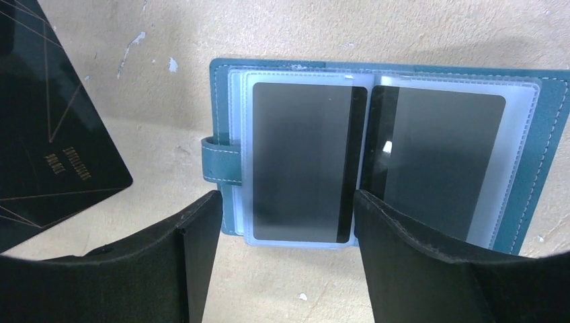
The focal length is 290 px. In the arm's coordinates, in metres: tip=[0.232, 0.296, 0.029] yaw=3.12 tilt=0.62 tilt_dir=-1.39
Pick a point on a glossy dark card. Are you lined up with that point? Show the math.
Glossy dark card: pixel (64, 171)
Spot straight below the gripper: (288, 194)
Offset right in the image ≈ -0.081 m
Offset up in the image ≈ 0.024 m
Image right, in the arm's axes = (cos(yaw), sin(yaw)) = (cos(3.12), sin(3.12)) = (-1.000, 0.022)
Image up, in the arm's axes = (-sin(yaw), cos(yaw)) = (-0.022, -1.000)
Move = offset right · image right + offset up · image up = -0.081 · (-1.000, 0.022) + 0.024 · (-0.022, -1.000) = (0.080, -0.026) m
New position = tip + move = (0.232, 0.296) + (0.080, -0.026) = (0.312, 0.270) m
Length of the move = √(0.080² + (-0.026)²) = 0.084 m
Lined up (within 0.02 m)? 0.084 ≥ 0.02, so no
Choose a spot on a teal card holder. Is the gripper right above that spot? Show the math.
Teal card holder: pixel (539, 87)
Spot straight below the gripper: (288, 194)
Offset right in the image ≈ 0.099 m
Offset up in the image ≈ 0.055 m
Image right, in the arm's axes = (cos(yaw), sin(yaw)) = (cos(3.12), sin(3.12)) = (-1.000, 0.022)
Image up, in the arm's axes = (-sin(yaw), cos(yaw)) = (-0.022, -1.000)
Move = offset right · image right + offset up · image up = 0.099 · (-1.000, 0.022) + 0.055 · (-0.022, -1.000) = (-0.100, -0.053) m
New position = tip + move = (0.232, 0.296) + (-0.100, -0.053) = (0.132, 0.243) m
Length of the move = √((-0.100)² + (-0.053)²) = 0.113 m
Lined up (within 0.02 m)? 0.113 ≥ 0.02, so no
